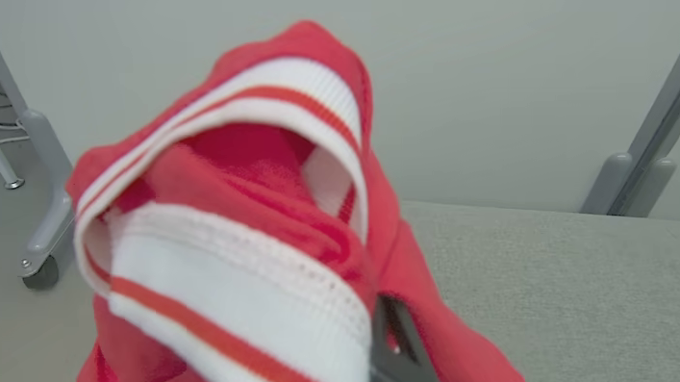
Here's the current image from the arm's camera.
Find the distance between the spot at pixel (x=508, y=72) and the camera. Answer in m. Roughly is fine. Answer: 0.66
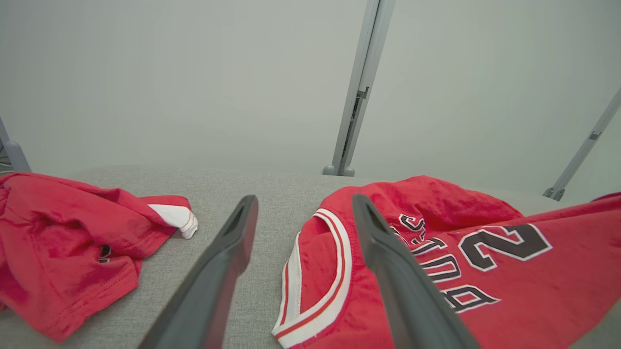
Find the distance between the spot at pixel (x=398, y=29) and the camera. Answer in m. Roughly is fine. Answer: 0.62
